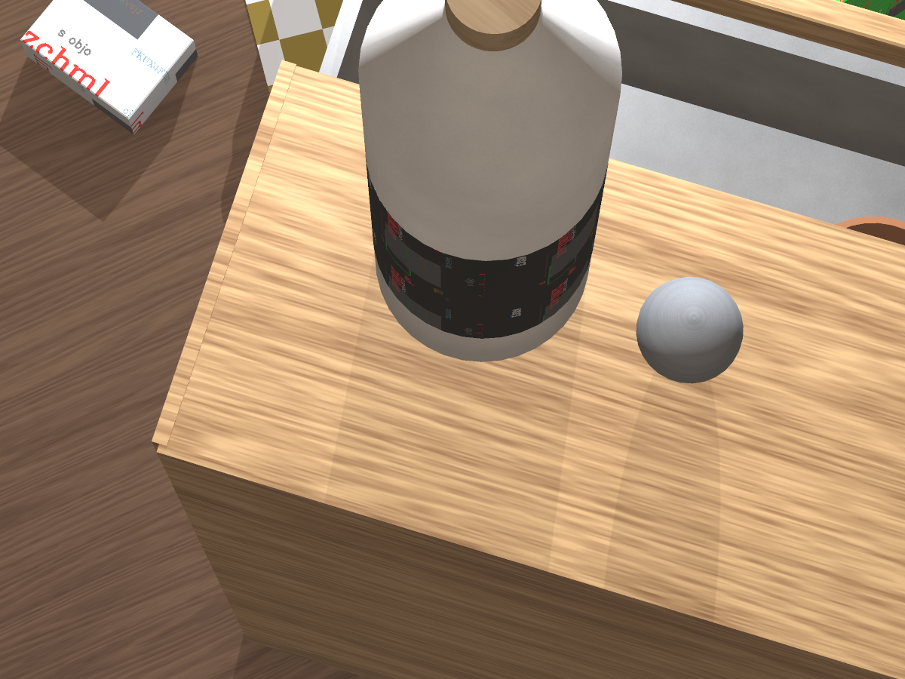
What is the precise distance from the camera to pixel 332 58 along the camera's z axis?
49.28 inches

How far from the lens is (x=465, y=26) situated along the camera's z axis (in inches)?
35.14

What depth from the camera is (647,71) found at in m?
1.33

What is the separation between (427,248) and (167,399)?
186mm

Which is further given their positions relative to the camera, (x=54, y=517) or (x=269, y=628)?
(x=54, y=517)

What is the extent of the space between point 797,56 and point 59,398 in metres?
0.64

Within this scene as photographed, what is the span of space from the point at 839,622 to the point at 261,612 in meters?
0.48

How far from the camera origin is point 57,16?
176.9cm

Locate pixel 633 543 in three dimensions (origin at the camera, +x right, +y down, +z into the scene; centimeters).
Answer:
(7.2, 8.2, 116.9)

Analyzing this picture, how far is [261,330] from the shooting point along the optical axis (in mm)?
1190

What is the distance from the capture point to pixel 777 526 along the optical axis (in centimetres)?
117.0

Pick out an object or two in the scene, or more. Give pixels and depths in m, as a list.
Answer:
- ball (689,330): 1.146 m

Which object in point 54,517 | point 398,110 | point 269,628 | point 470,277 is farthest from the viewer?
point 54,517

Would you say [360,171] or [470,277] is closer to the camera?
[470,277]

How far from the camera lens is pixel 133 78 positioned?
1760 mm

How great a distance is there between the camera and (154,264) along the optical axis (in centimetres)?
176.4

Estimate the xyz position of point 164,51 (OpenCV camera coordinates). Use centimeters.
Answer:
(-17.5, -17.4, 176.4)
